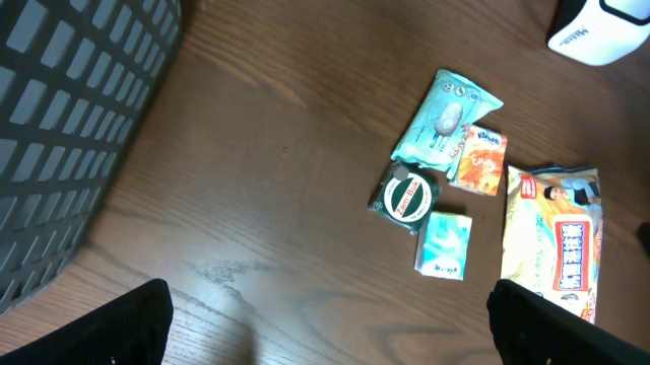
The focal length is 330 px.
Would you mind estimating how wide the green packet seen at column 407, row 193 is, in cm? Edge to edge, the green packet seen at column 407, row 193 spans 6.7 centimeters.
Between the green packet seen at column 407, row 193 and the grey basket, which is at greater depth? Of the green packet seen at column 407, row 193 and the grey basket, the one farther from the camera is the green packet.
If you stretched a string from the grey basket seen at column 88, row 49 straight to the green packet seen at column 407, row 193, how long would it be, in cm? A string stretched from the grey basket seen at column 88, row 49 to the green packet seen at column 407, row 193 would measure 31.3 centimeters.
